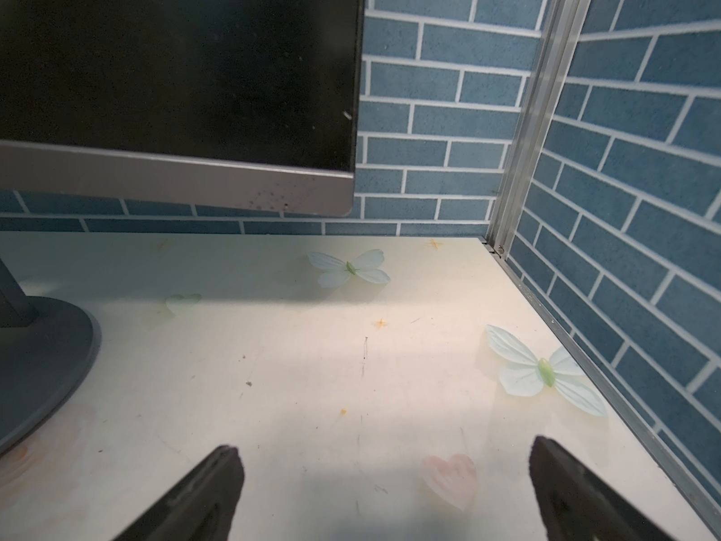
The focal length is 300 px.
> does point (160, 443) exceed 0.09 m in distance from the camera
Yes
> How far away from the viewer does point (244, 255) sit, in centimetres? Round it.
41 cm
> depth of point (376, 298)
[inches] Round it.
14 in
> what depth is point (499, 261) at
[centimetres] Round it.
43 cm
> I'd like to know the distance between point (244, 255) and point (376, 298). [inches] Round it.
7 in
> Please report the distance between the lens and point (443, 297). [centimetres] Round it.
35 cm
